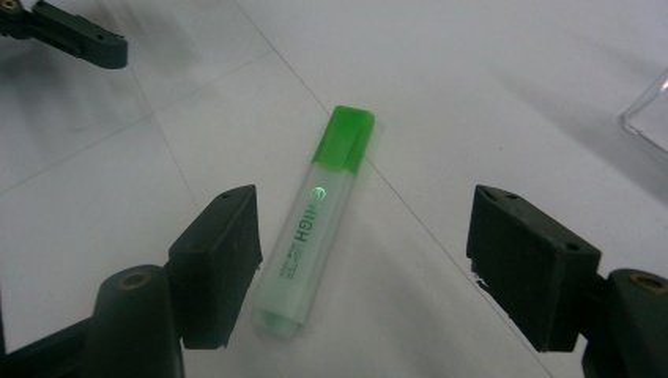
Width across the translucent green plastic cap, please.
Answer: approximately 2.2cm
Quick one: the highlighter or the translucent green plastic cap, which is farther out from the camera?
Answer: the translucent green plastic cap
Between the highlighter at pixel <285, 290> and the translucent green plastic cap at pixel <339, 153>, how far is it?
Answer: approximately 7.2cm
